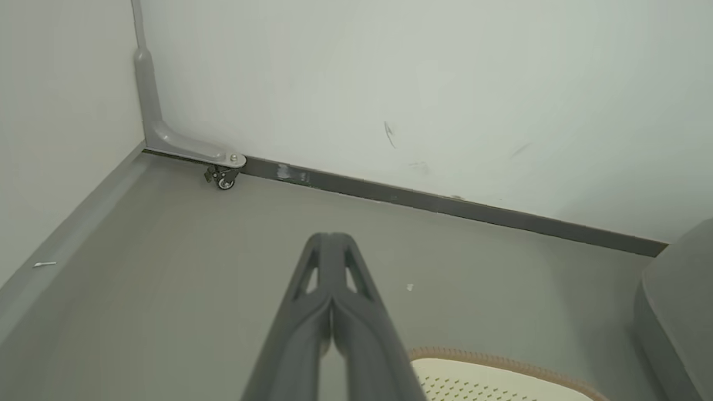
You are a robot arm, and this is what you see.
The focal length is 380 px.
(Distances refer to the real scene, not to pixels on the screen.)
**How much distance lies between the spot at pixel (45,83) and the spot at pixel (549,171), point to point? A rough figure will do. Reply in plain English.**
Approximately 848 mm.

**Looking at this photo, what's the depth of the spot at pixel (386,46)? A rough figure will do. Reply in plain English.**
629 mm or so.

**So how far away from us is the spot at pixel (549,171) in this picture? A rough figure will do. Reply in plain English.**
I'd estimate 764 mm.

